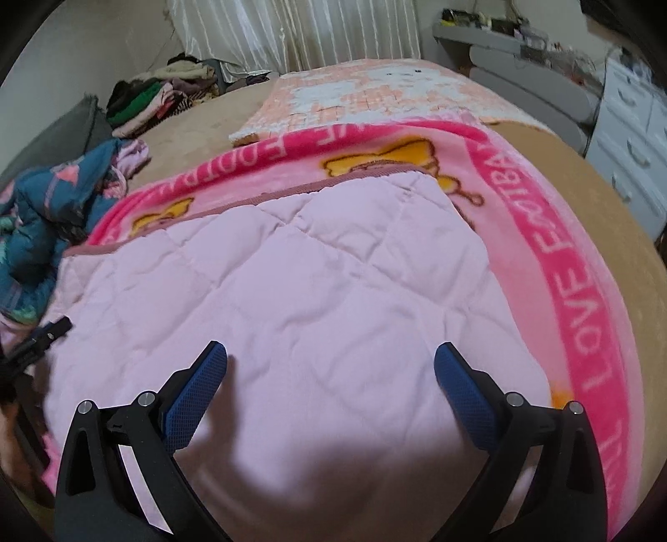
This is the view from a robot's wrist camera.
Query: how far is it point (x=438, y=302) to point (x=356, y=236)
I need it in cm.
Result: Roughly 6.6 centimeters.
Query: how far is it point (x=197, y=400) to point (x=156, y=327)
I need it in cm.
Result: Roughly 8.5 centimeters.
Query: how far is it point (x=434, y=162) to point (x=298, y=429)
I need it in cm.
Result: Roughly 35.0 centimeters.
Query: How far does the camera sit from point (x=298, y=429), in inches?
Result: Roughly 3.7 inches.
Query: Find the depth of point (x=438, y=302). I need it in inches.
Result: Roughly 4.9 inches.
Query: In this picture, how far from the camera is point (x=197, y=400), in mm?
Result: Roughly 80 millimeters.
